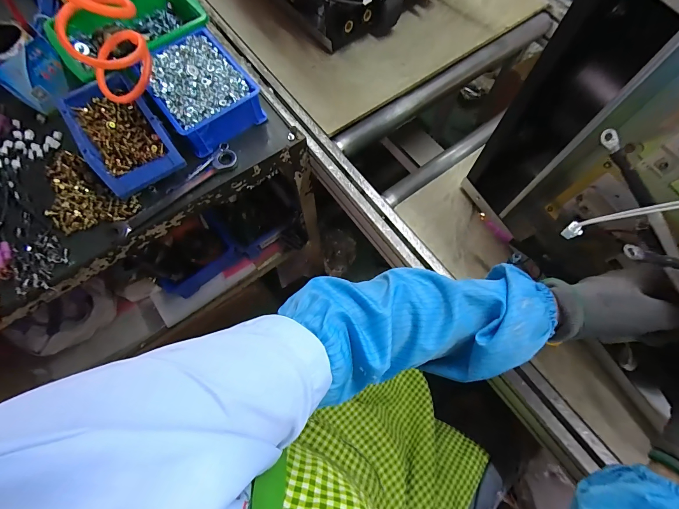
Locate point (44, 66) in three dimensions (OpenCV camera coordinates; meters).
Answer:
(-0.483, -0.308, 0.518)

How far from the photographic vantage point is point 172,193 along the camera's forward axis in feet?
1.689

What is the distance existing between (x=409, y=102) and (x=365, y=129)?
0.108 meters

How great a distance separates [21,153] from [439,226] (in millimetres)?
708

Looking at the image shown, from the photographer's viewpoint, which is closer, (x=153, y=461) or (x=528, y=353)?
(x=153, y=461)

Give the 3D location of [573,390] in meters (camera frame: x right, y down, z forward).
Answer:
(0.320, 0.186, 0.420)

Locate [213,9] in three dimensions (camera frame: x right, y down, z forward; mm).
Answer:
(-276, -538, 688)

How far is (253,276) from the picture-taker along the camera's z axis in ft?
2.964

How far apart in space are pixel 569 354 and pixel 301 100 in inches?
23.97

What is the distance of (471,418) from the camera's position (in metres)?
0.886

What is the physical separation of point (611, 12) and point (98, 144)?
0.652m

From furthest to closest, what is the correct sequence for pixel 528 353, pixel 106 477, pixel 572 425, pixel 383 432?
pixel 383 432 → pixel 572 425 → pixel 528 353 → pixel 106 477

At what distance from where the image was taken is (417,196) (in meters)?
0.523

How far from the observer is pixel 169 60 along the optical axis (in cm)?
52.8

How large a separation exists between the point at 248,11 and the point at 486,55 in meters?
0.525

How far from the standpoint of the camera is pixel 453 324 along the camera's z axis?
276 mm

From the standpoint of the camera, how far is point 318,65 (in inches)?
24.64

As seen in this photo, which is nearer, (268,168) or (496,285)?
(496,285)

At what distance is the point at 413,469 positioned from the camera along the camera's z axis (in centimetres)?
50.2

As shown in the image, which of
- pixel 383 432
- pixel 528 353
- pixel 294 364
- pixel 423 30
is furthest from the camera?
pixel 423 30

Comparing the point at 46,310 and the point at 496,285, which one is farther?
the point at 46,310

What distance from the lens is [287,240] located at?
2.947 ft

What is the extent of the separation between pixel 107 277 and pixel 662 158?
105.7cm
